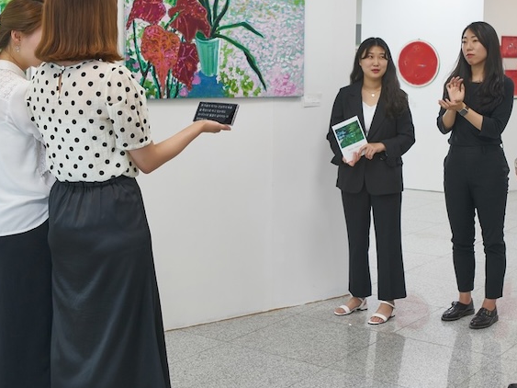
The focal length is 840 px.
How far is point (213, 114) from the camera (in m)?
2.815
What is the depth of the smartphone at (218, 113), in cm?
282.0
